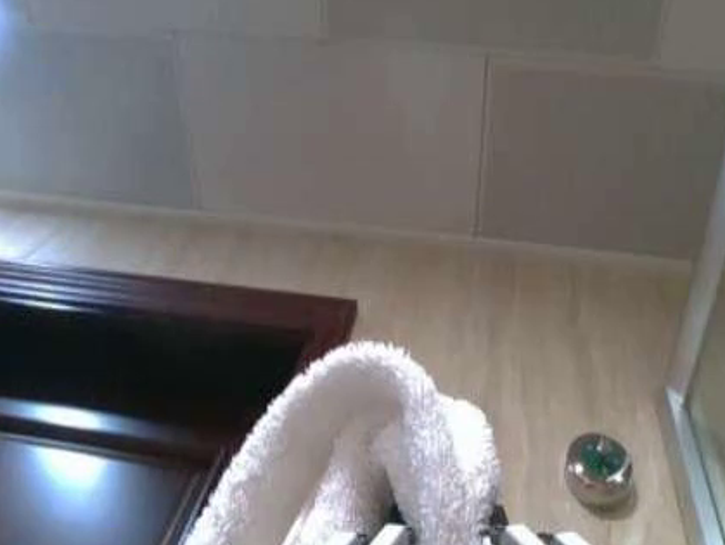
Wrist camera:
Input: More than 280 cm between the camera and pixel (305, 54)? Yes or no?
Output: no
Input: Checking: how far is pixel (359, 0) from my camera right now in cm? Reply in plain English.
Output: Roughly 105.9 cm from the viewpoint.
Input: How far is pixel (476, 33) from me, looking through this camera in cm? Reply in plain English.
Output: It's about 102.0 cm away.
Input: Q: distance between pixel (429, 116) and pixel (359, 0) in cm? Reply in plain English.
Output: Best guess: 20.2 cm.
